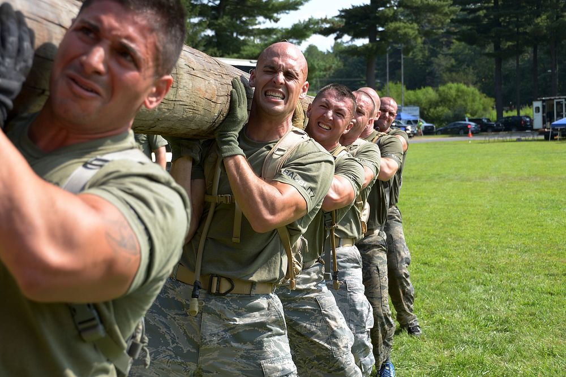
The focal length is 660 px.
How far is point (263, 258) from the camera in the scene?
341 centimetres

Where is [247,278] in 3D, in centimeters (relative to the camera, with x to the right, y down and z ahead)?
(-18, 46, 335)

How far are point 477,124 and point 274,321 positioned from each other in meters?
54.1

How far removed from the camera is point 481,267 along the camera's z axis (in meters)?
9.25

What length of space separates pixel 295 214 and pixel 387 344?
114 inches

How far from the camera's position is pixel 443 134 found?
55.7m

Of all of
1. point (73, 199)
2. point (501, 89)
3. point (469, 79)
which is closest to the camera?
point (73, 199)

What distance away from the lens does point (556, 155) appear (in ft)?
92.0

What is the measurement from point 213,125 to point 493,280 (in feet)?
20.8

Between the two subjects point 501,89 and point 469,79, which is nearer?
point 501,89

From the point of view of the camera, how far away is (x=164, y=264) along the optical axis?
174 cm

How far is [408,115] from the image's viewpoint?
60719 millimetres

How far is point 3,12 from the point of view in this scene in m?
1.59

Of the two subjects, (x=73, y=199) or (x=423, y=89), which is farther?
(x=423, y=89)

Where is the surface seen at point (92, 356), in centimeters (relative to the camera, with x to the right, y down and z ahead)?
(-50, 44, 175)

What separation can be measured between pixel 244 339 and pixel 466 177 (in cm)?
1910

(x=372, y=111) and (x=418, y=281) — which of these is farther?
(x=418, y=281)

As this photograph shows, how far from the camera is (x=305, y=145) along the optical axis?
3574mm

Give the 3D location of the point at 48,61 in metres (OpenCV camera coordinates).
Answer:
(-0.65, -0.35, 1.84)

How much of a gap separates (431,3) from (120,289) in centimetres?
4829

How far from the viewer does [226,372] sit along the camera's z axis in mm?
3303

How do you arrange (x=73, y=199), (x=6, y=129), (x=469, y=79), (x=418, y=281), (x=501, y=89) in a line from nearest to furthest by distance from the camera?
(x=73, y=199), (x=6, y=129), (x=418, y=281), (x=501, y=89), (x=469, y=79)

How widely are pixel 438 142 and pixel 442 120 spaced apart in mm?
23531
